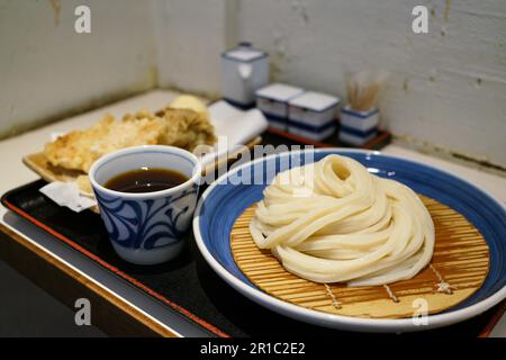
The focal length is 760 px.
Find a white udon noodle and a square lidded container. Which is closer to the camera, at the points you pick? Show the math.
White udon noodle: pixel (344, 225), depth ≈ 60.2 cm
Square lidded container: pixel (243, 74), depth ≈ 86.6 cm
Compare the depths: 60.2 < 86.6
Closer to the camera: white udon noodle
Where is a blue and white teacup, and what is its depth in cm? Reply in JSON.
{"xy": [146, 209], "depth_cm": 58.1}
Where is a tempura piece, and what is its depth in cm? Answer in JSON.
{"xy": [101, 141], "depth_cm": 72.8}
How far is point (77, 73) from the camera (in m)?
0.90
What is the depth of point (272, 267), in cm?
59.5
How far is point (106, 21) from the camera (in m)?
0.91
